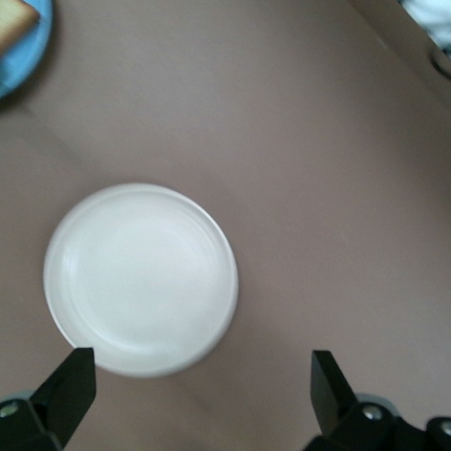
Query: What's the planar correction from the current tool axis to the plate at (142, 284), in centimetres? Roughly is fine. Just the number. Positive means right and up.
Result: (-8, -4)
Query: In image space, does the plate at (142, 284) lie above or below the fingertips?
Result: above
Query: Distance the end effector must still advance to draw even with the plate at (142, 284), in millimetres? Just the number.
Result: 241
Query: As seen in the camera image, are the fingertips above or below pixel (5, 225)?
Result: below
